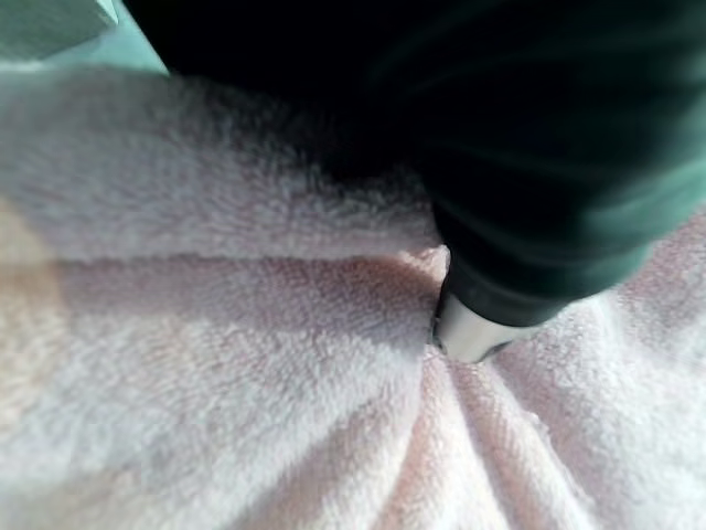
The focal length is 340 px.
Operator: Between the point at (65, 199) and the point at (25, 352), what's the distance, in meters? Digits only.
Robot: 0.042
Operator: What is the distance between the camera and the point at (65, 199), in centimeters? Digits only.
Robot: 8.7
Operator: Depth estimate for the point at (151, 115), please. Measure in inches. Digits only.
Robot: 3.3
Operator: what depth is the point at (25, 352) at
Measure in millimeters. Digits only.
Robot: 90
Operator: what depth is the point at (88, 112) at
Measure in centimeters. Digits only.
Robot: 8.4
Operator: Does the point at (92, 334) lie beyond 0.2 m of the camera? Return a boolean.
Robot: False
